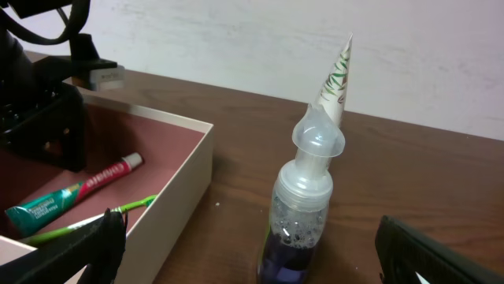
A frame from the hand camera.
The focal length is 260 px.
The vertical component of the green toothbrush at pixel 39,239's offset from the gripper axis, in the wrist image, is 12.4cm down.
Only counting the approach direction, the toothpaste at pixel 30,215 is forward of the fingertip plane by 13.0cm.
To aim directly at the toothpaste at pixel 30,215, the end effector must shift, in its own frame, down.
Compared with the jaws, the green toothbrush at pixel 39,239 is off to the left.
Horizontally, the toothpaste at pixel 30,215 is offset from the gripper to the left.
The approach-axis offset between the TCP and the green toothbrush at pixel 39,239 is 11.6cm.
